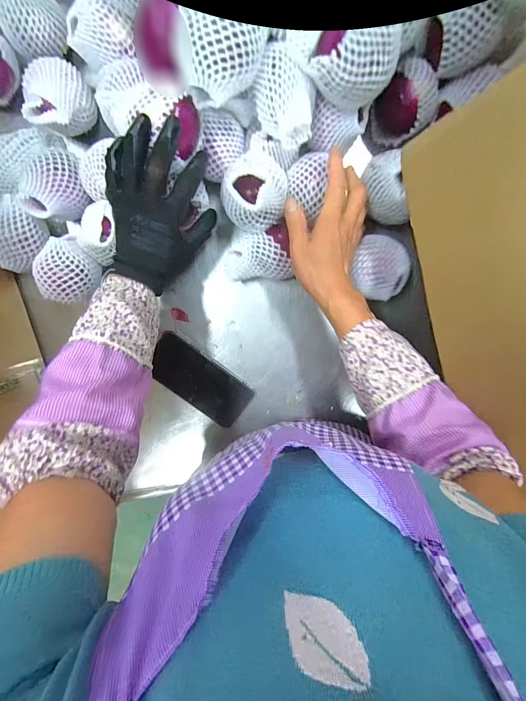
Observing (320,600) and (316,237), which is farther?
(316,237)

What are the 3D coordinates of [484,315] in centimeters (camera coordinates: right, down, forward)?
(20.7, -3.3, 30.2)

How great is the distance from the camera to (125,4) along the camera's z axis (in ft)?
1.21

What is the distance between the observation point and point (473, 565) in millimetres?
176

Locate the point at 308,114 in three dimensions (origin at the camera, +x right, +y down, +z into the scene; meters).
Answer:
(0.050, -0.259, 0.354)

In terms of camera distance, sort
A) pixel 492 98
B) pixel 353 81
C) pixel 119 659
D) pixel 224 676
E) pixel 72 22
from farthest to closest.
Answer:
pixel 72 22
pixel 353 81
pixel 492 98
pixel 119 659
pixel 224 676

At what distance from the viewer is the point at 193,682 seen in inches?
5.61

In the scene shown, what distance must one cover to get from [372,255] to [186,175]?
241 millimetres

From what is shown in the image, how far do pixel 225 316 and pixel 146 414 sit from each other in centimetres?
20.3

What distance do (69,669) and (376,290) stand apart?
0.43 metres

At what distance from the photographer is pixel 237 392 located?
513mm

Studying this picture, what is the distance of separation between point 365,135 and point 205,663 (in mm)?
562

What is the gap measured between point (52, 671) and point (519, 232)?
1.357ft

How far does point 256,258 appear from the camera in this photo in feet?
1.41

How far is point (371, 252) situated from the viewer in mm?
410

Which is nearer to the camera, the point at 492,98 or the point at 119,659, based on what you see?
the point at 119,659

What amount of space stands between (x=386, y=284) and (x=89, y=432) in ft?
1.24

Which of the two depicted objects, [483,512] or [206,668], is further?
[483,512]

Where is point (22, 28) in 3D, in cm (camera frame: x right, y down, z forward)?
(-28.6, -38.3, 38.4)

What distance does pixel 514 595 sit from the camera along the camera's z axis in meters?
0.16

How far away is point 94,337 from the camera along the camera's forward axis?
344 mm

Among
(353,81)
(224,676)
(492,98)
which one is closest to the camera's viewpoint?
(224,676)

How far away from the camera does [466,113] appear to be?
26.0 centimetres
